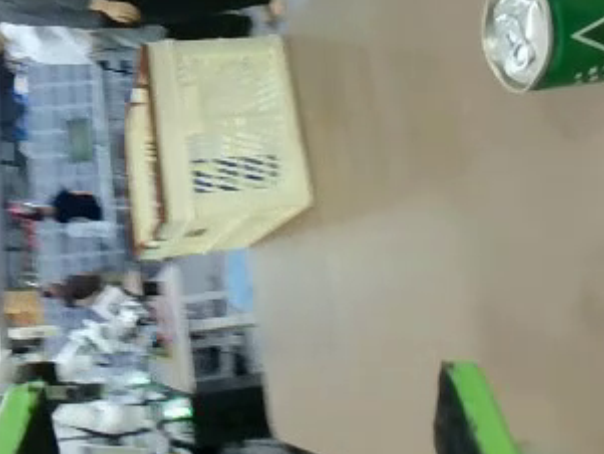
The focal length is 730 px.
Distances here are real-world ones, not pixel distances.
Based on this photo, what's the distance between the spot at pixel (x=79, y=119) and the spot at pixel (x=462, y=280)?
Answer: around 208.8 in
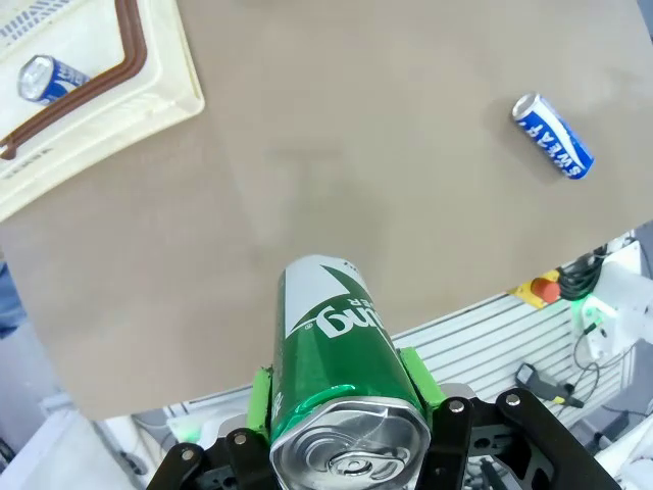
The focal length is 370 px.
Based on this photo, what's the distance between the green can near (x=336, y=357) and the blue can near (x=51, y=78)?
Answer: around 15.7 in
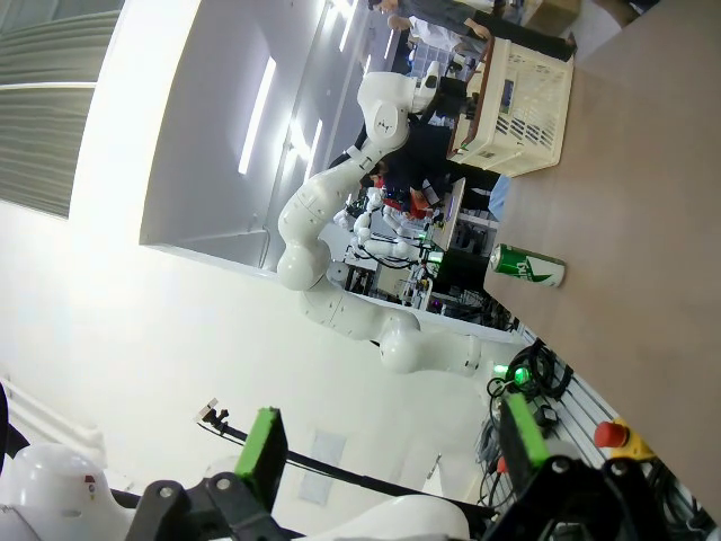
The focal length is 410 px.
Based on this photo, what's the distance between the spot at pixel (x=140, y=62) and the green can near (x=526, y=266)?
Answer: around 112.0 in
